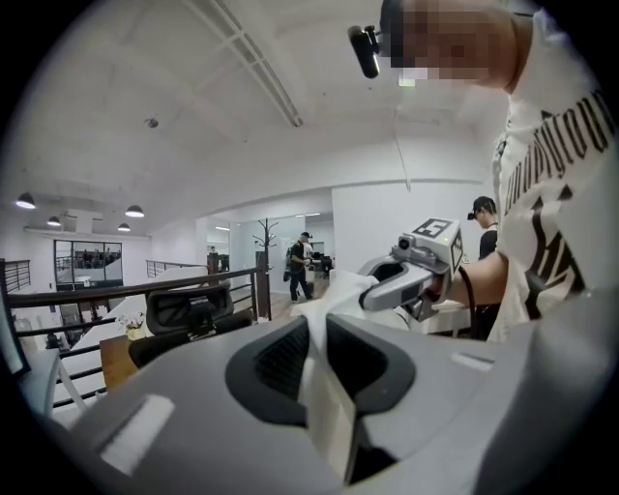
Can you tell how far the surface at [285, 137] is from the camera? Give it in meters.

approx. 2.241 meters

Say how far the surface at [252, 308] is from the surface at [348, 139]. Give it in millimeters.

approx. 3111 millimeters

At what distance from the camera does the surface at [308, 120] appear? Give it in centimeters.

approx. 203.0 centimeters

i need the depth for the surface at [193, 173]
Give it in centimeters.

approx. 302.8 centimeters

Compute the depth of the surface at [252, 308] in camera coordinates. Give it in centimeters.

approx. 222.7 centimeters

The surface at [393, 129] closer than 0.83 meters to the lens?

no

